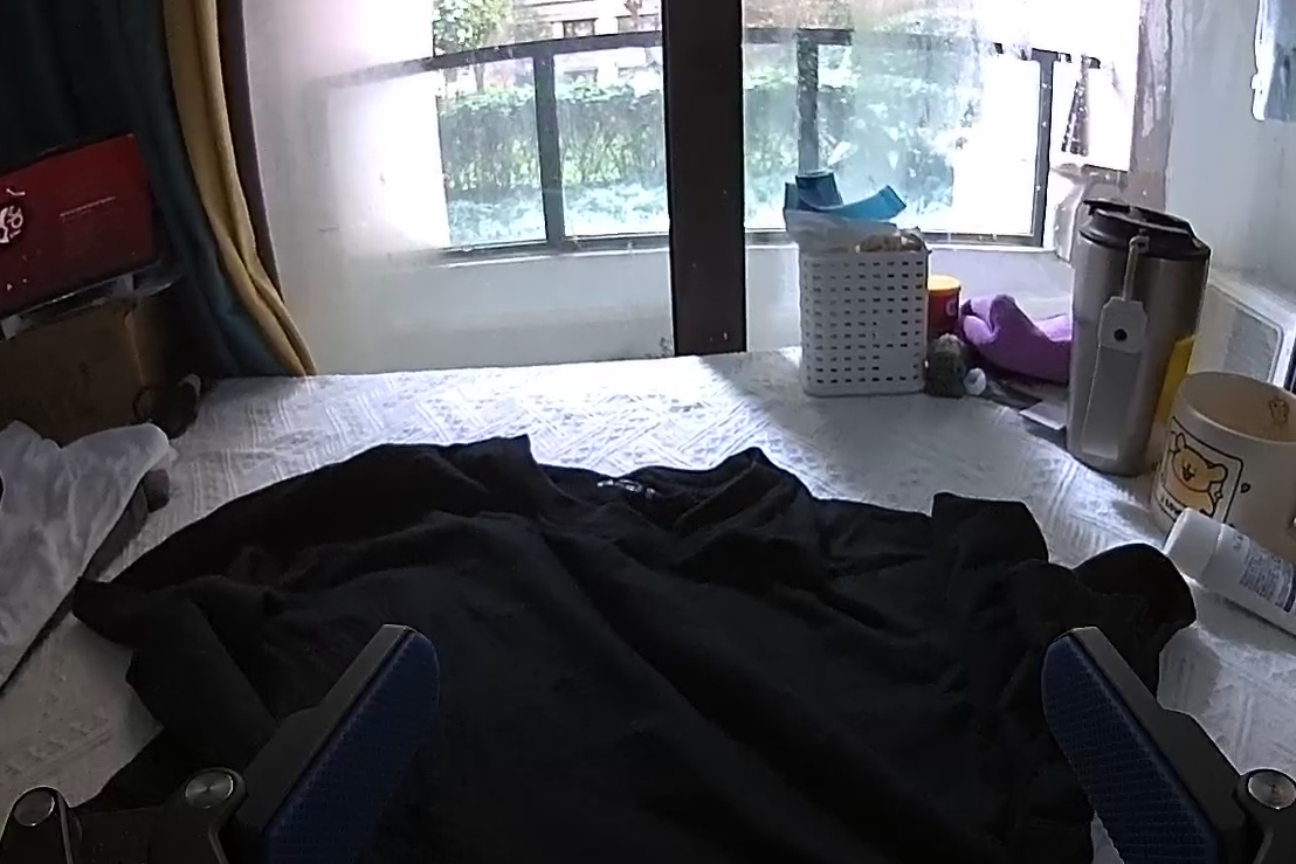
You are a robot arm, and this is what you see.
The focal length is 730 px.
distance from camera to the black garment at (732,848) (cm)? 21.8
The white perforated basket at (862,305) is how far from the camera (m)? 0.525
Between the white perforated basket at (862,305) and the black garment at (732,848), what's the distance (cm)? 39.8
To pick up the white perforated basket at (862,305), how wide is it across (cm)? 9.5
